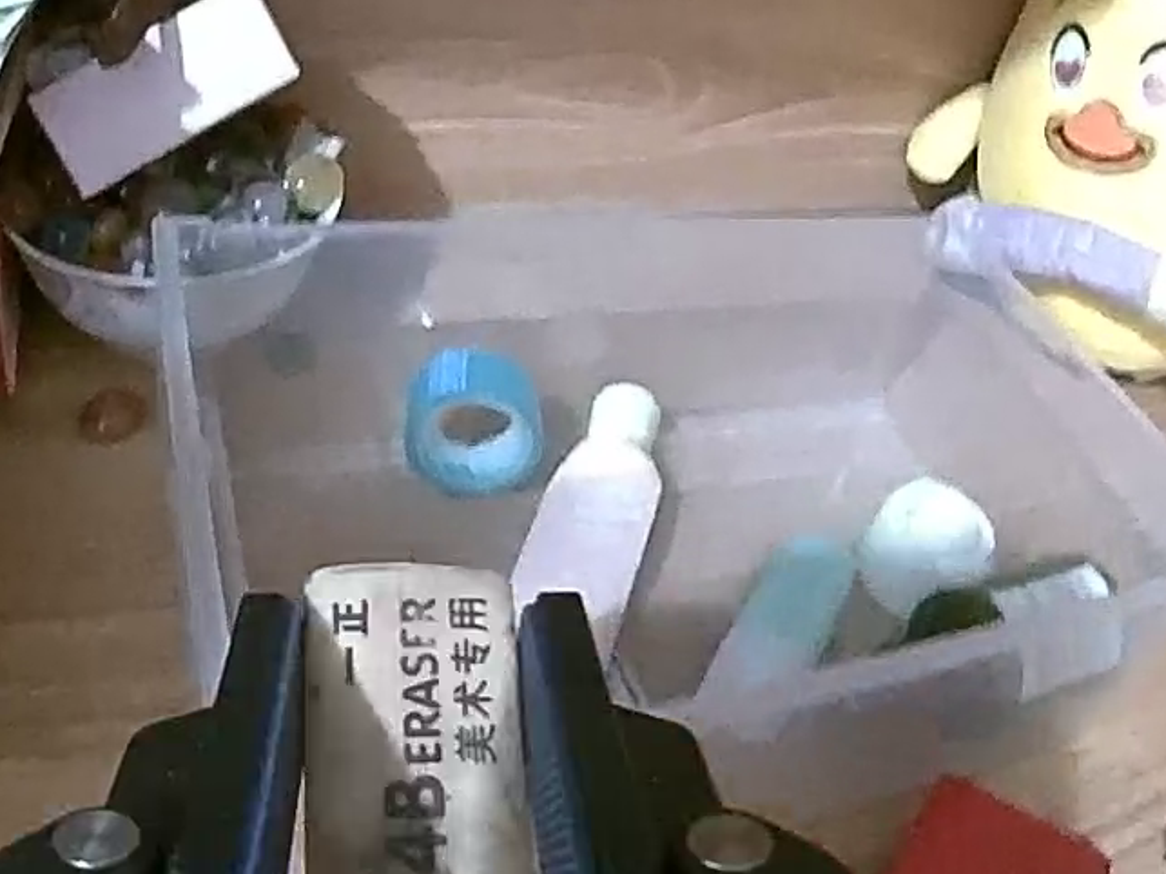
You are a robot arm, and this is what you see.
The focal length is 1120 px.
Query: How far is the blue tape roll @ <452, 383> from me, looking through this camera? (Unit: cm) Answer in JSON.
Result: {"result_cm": 30.4}
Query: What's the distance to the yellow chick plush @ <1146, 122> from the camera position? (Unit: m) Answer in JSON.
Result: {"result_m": 0.349}
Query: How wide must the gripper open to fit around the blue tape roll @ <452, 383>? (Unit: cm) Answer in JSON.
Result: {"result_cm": 3.7}
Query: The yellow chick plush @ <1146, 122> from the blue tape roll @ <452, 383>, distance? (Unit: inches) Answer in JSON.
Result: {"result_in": 11.1}
